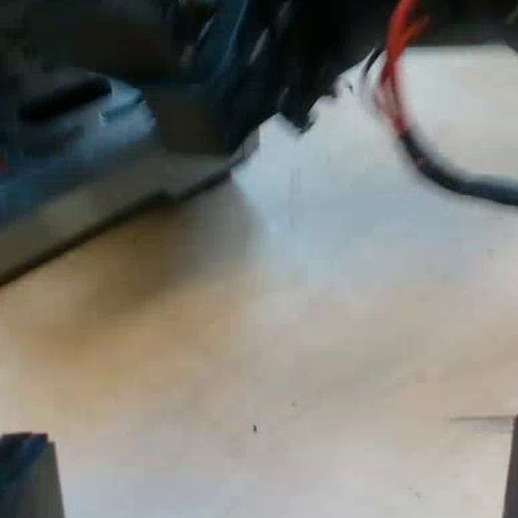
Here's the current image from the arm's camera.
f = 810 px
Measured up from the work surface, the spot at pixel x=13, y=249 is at 34 millimeters.
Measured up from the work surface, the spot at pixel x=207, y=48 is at 218 millimeters.
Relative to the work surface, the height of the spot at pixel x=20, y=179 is 56 millimeters.
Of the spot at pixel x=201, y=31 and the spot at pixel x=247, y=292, the spot at pixel x=247, y=292 is lower.
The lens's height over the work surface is 328 millimeters.
